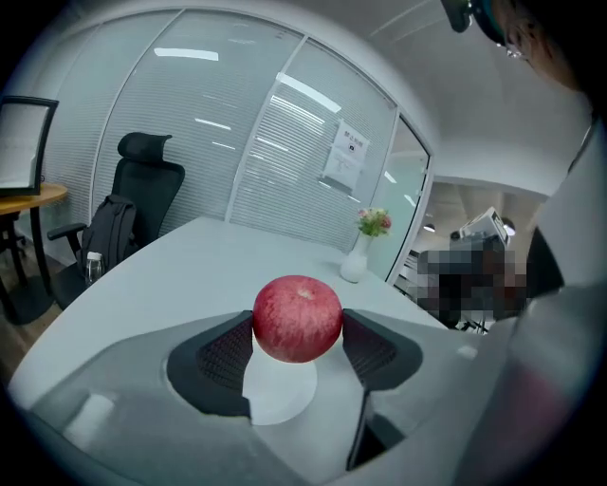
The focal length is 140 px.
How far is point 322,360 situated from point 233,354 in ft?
0.676

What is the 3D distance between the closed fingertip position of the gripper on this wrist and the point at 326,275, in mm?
472

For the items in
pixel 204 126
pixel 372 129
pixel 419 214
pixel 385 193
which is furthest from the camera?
pixel 419 214

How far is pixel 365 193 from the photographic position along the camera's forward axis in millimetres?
1188

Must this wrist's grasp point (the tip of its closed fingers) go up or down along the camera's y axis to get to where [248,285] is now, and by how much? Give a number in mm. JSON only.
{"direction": "down", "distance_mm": 62}

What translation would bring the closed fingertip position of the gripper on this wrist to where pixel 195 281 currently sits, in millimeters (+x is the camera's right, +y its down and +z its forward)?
(-255, 41, 171)

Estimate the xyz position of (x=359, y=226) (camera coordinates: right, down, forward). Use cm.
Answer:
(22.3, -5.6, 53.3)

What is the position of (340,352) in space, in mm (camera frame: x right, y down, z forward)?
(70, 211, 225)

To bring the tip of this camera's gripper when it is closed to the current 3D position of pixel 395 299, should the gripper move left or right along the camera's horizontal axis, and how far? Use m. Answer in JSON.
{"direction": "right", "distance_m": 0.384}

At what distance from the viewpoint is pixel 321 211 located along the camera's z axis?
42.65 inches

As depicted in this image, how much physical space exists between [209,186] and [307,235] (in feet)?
2.510

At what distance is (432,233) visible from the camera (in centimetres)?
364.2

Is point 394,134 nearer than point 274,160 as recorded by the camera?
No

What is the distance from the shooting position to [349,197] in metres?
1.141

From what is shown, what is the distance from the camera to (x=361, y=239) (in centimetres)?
56.3

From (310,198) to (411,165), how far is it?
4.879 ft

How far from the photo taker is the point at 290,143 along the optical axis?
854 mm

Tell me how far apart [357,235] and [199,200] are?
1.285 m

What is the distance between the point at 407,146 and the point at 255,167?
174.7 cm

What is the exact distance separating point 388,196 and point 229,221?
1536 millimetres

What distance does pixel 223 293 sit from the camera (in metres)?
0.284

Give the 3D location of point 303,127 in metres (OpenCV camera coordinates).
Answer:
(0.010, -0.787, 0.845)

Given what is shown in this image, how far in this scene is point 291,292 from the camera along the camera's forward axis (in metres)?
0.097

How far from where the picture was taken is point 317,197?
104.0 cm

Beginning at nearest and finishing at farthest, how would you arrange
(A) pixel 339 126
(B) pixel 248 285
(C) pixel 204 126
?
(B) pixel 248 285 < (C) pixel 204 126 < (A) pixel 339 126

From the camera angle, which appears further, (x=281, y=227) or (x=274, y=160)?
(x=281, y=227)

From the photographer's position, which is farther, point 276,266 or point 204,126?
point 204,126
